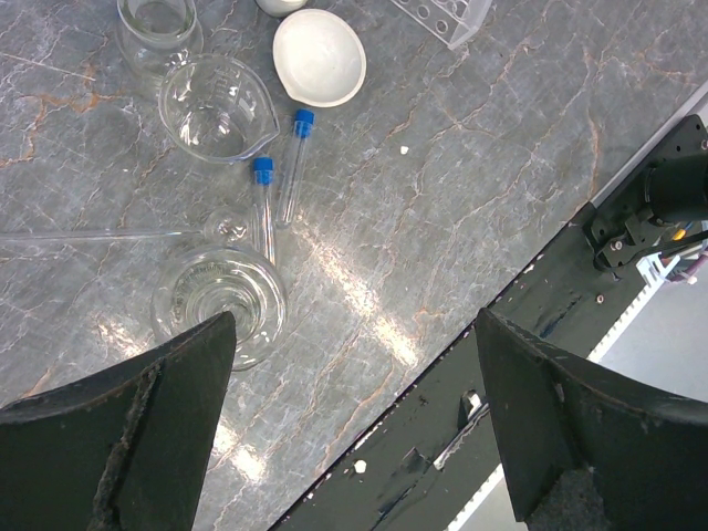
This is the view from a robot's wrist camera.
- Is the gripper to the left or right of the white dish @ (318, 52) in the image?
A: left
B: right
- B
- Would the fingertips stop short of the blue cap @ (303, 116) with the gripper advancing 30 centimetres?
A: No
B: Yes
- A
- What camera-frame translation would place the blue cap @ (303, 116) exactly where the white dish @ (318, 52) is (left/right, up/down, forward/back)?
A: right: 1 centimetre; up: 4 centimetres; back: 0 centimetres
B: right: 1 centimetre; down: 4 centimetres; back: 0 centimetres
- A
